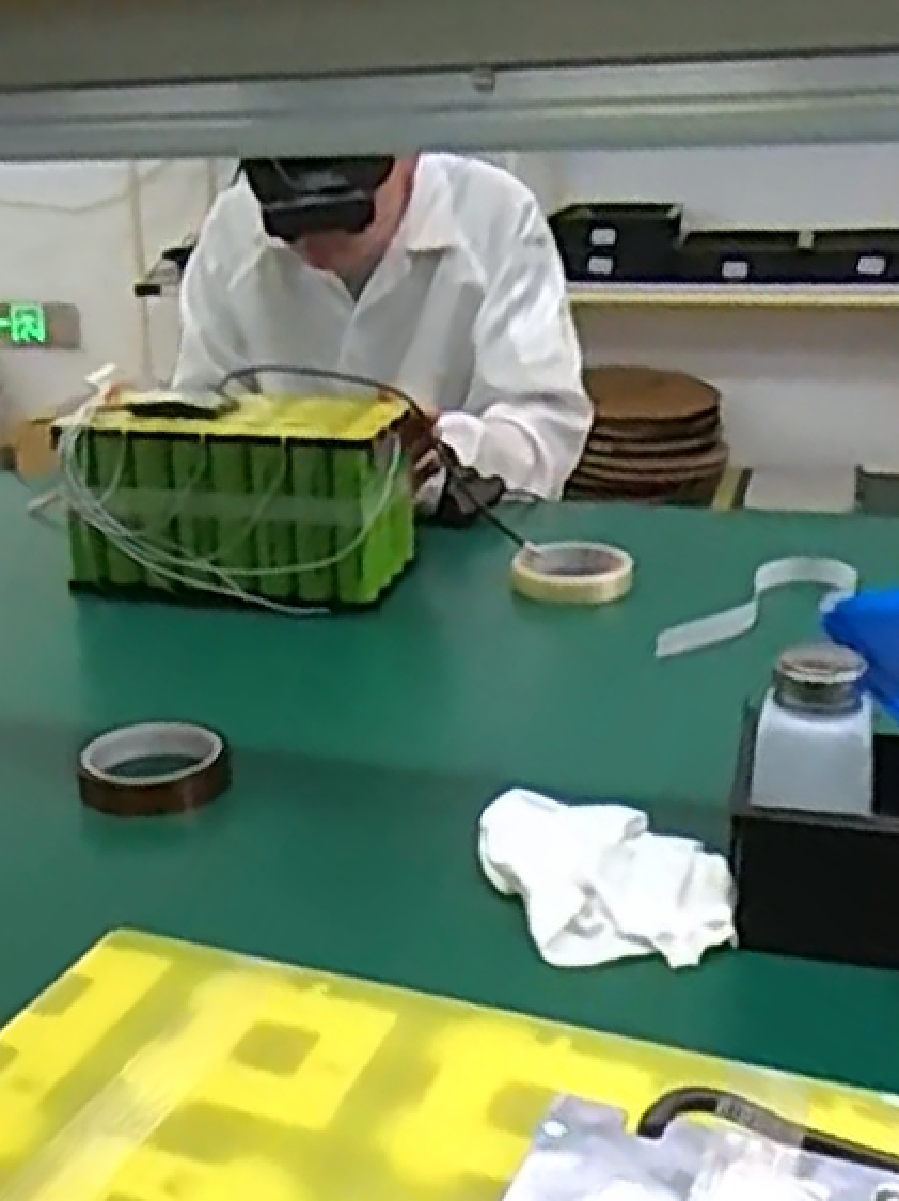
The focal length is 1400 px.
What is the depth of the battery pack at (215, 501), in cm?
117.2
